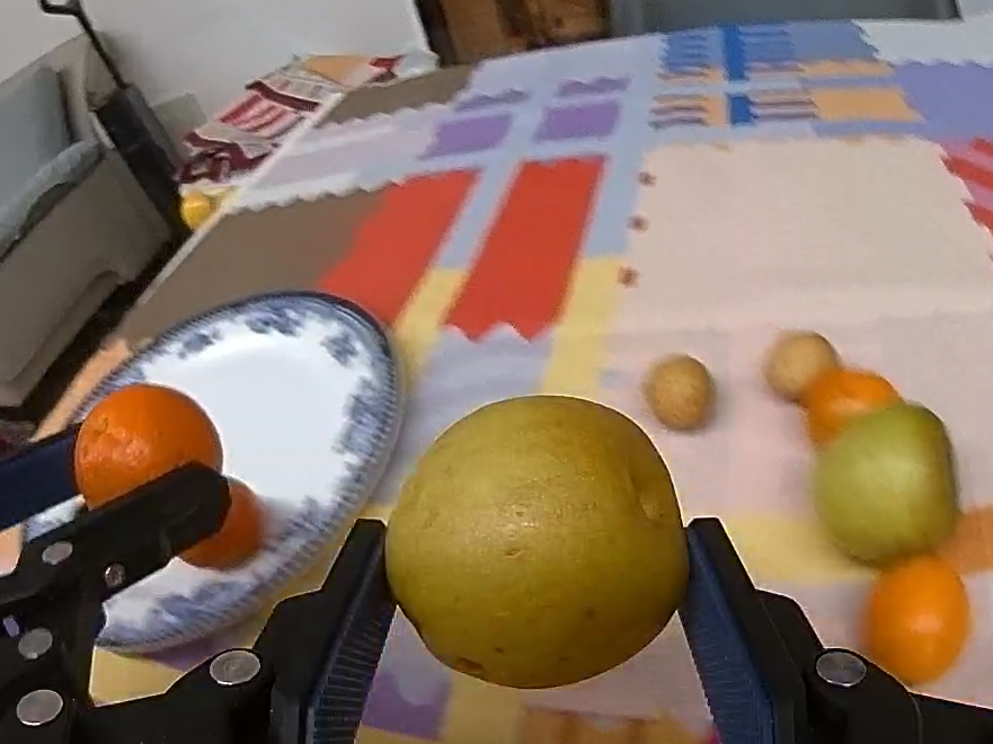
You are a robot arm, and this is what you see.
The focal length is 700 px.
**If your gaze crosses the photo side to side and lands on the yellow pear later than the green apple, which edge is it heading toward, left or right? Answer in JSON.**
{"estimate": "left"}

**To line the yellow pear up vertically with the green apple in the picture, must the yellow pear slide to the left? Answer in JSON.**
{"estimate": "no"}

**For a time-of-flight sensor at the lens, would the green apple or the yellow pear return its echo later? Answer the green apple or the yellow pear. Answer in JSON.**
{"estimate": "the green apple"}

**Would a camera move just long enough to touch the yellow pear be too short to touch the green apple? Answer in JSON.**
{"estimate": "yes"}

